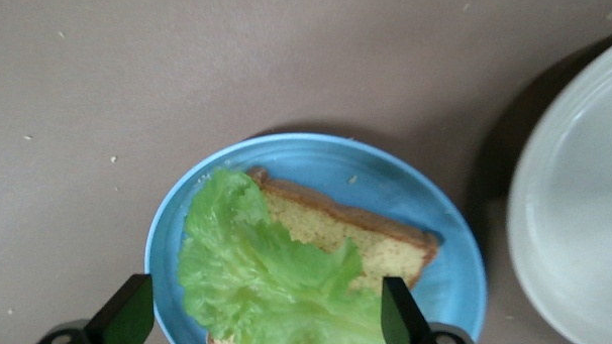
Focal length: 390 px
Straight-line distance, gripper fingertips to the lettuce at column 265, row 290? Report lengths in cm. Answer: 5.8 centimetres
